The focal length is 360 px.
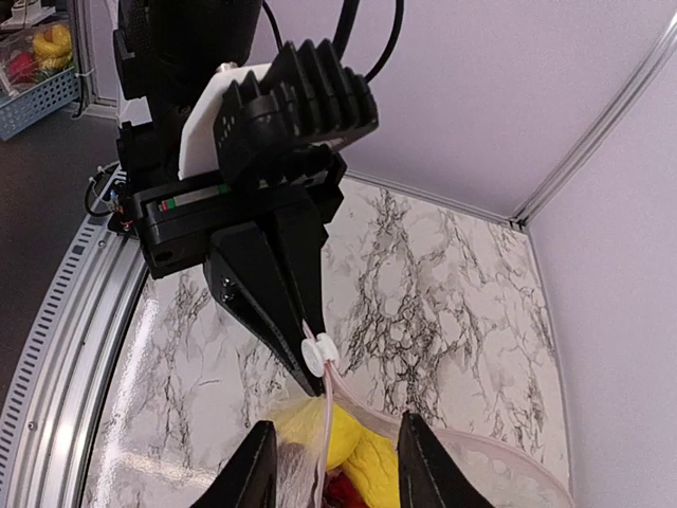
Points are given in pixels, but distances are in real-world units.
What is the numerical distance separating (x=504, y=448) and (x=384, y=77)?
62.9cm

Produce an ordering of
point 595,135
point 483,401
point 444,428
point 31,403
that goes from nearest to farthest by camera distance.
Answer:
point 31,403, point 444,428, point 483,401, point 595,135

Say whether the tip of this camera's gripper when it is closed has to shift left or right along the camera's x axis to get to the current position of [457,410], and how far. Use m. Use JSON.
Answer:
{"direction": "right", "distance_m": 0.183}

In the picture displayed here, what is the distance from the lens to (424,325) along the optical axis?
1.766 feet

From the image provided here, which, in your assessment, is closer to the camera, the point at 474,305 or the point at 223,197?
the point at 223,197

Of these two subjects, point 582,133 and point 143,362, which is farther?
point 582,133

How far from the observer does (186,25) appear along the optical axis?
131 mm

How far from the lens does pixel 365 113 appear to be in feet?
0.28

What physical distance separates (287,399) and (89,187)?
0.45m

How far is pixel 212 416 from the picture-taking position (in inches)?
15.19

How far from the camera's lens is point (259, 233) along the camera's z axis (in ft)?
0.46

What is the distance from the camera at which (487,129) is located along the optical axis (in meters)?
0.64

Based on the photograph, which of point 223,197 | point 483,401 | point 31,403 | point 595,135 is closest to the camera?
point 223,197

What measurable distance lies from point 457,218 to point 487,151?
0.15m

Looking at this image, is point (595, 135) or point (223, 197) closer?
point (223, 197)

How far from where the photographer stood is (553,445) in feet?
1.53

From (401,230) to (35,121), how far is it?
766 millimetres

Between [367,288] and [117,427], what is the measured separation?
0.40 meters

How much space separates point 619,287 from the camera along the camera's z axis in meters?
0.49

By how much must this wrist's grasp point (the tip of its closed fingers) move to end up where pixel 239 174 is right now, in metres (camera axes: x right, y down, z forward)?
(-0.029, -0.076, 0.016)

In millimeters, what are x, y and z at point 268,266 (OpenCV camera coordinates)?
(-24, 6, 141)

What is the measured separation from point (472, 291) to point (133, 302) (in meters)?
0.54

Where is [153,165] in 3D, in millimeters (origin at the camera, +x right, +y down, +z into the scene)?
(-236, -115, 443)

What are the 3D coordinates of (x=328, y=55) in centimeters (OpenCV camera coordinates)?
(0.0, -4.7, 8.0)

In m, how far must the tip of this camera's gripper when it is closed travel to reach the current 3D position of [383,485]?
0.22

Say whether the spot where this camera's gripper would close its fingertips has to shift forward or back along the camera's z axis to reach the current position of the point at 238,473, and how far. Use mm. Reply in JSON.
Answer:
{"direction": "back", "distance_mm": 29}

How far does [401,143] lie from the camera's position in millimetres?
686
